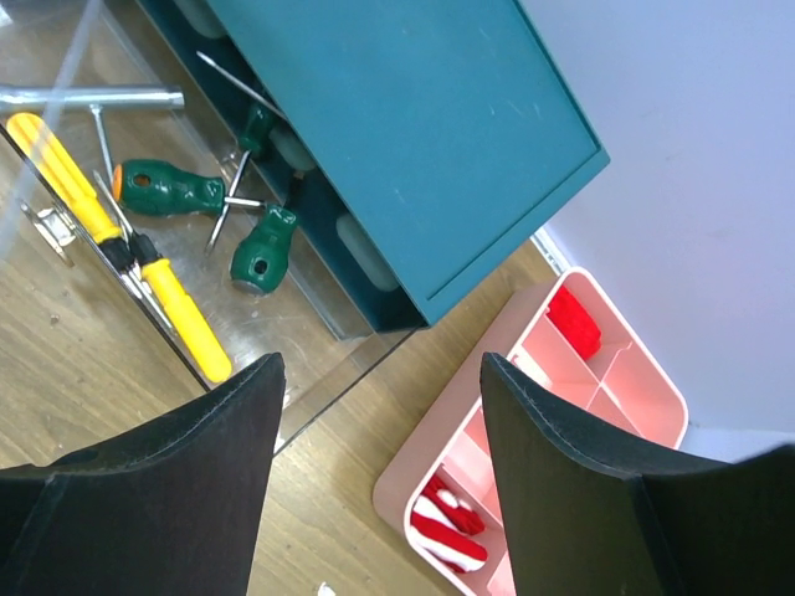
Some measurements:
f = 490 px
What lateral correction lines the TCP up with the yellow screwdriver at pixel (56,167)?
Just about 7.4 in to the left.

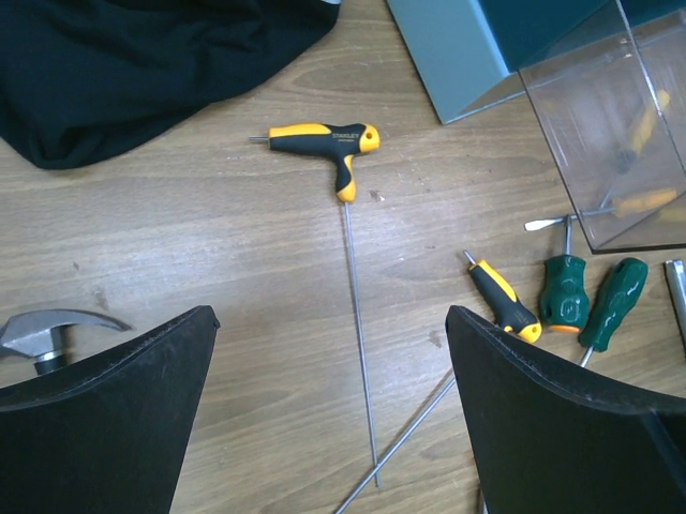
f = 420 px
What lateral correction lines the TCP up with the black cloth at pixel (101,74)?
Just about 5.0 in to the left.

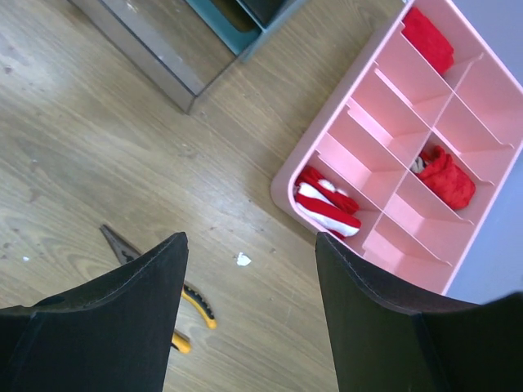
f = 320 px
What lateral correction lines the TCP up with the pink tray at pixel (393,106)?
Just about 6.4 in to the right.

